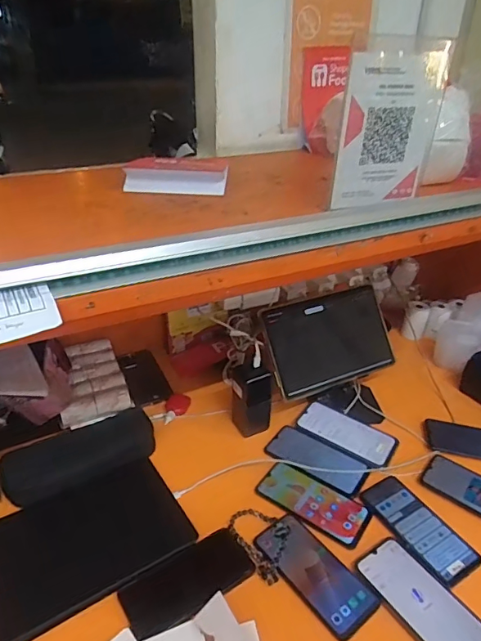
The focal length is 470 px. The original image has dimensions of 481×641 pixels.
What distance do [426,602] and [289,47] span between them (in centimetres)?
89.6

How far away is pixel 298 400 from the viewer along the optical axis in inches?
35.34

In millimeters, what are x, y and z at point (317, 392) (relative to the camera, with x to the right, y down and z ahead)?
(149, 138, 904)

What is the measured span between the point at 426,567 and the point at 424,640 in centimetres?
9.4

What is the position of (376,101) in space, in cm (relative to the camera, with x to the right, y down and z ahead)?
(16.5, -26.5, 57.0)

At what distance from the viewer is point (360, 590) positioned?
0.593 m

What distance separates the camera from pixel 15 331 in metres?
0.383

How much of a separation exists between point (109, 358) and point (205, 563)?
415mm

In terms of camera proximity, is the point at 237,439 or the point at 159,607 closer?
the point at 159,607

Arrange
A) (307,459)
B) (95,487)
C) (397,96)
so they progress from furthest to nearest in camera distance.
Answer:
(307,459)
(95,487)
(397,96)

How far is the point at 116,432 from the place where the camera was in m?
0.677

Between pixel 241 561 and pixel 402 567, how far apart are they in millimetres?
212

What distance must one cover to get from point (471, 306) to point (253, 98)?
62.8 centimetres

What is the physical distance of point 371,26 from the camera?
904 millimetres

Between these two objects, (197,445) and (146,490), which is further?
(197,445)

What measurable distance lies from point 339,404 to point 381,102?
53.2cm

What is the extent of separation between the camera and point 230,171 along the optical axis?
28.47 inches

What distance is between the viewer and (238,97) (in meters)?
0.846

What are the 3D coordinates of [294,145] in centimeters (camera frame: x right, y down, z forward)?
(10.9, -35.1, 94.0)

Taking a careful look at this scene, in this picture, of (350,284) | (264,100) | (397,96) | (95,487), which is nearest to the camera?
(397,96)

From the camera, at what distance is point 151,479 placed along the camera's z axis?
0.688 metres

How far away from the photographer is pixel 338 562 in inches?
24.62

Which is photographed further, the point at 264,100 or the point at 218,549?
the point at 264,100
